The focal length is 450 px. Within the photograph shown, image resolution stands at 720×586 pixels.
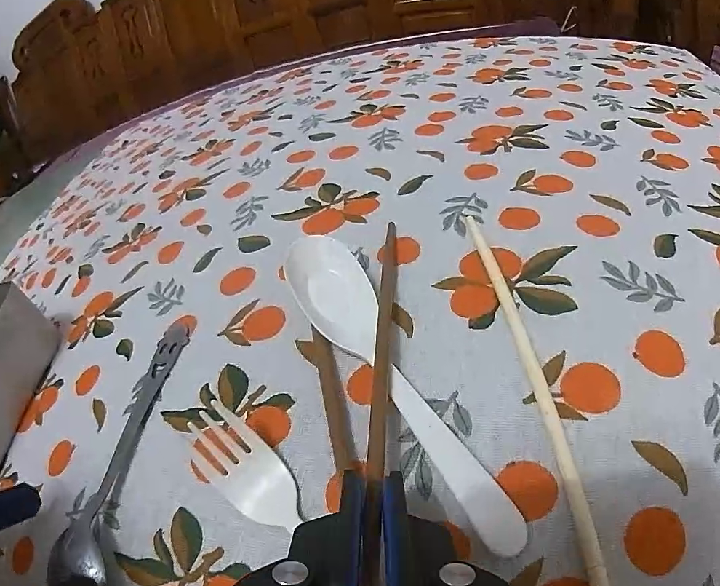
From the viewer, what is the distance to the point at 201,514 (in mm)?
142

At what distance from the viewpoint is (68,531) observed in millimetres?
137

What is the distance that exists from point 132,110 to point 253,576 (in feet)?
5.51

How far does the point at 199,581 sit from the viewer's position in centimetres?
12.3

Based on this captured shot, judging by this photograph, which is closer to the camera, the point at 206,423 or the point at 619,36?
the point at 206,423

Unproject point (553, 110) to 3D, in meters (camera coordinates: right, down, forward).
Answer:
(0.140, -0.142, 0.293)

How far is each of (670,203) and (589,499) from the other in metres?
0.17

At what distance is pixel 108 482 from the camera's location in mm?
163

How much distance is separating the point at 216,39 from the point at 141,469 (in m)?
1.36

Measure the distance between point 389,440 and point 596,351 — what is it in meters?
0.08

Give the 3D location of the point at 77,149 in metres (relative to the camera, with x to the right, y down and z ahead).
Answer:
(-1.081, -0.608, 1.433)

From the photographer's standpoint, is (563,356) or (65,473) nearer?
(563,356)

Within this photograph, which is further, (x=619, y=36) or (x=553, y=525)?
(x=619, y=36)

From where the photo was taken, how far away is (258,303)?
0.706 ft

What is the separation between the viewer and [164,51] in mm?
1216

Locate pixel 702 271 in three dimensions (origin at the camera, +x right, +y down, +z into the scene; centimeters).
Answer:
(15.1, -1.7, 15.7)

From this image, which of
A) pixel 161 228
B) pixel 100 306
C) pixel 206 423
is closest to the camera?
pixel 206 423

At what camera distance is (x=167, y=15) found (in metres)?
1.15

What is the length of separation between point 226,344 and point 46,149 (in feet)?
6.56

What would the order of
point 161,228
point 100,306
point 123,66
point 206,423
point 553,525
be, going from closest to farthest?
1. point 553,525
2. point 206,423
3. point 100,306
4. point 161,228
5. point 123,66

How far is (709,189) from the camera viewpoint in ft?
0.64

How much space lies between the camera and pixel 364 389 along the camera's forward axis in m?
0.16

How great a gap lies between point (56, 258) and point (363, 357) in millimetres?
367
